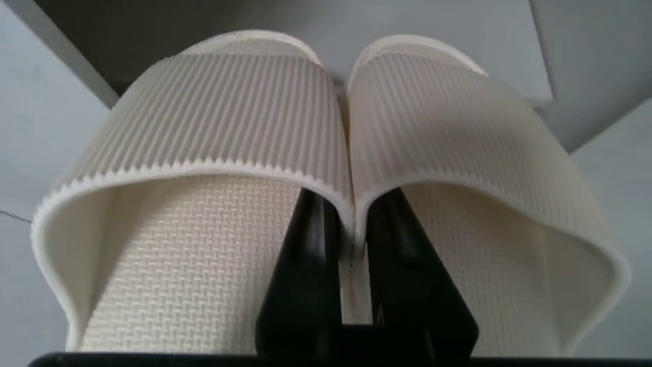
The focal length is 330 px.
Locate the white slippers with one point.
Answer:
(234, 121)

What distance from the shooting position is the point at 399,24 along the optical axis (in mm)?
250
